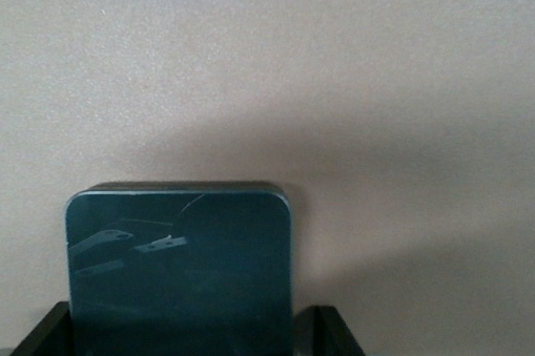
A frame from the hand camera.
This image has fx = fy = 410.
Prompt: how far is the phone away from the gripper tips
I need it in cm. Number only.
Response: 4.3

